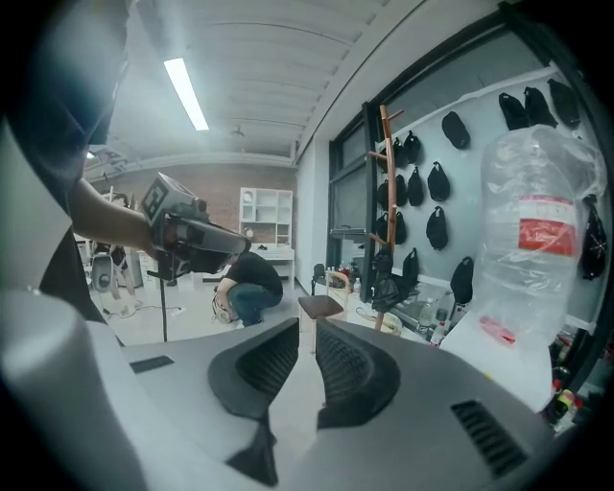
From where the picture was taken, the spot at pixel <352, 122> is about 157.5 centimetres away.
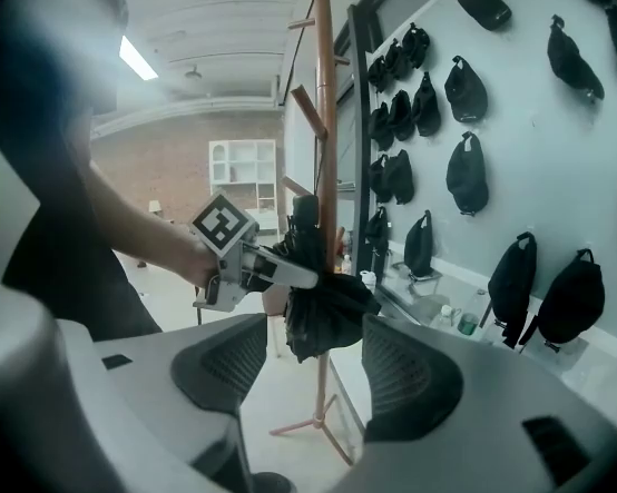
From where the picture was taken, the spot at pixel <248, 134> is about 235.7 centimetres away.
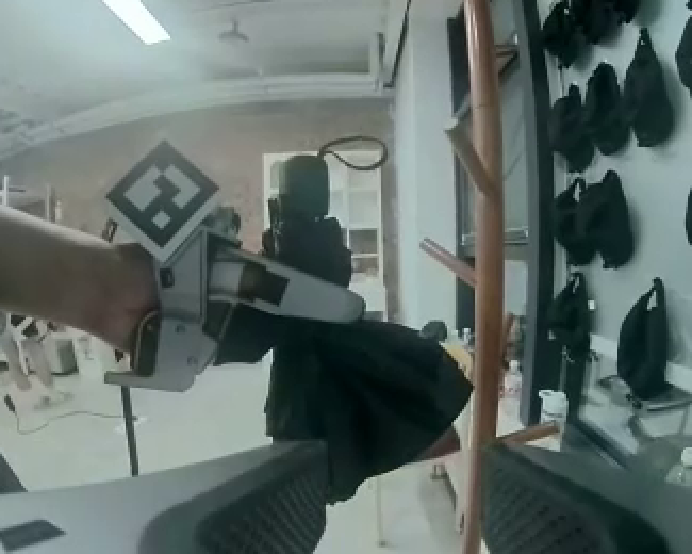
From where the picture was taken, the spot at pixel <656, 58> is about 45.1 centimetres away.
